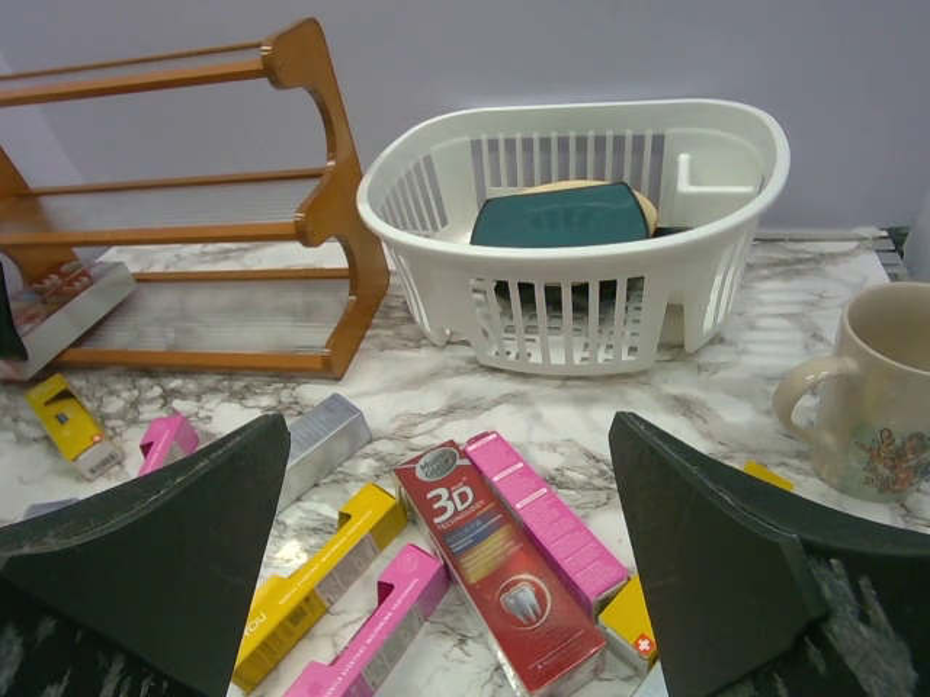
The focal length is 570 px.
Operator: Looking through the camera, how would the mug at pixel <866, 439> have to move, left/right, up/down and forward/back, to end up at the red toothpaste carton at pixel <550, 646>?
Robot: left by 21.7 centimetres / down by 11.4 centimetres / back by 4.4 centimetres
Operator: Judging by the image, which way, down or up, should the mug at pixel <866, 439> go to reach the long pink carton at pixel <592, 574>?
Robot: down
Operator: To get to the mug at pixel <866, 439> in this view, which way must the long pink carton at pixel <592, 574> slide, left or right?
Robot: right
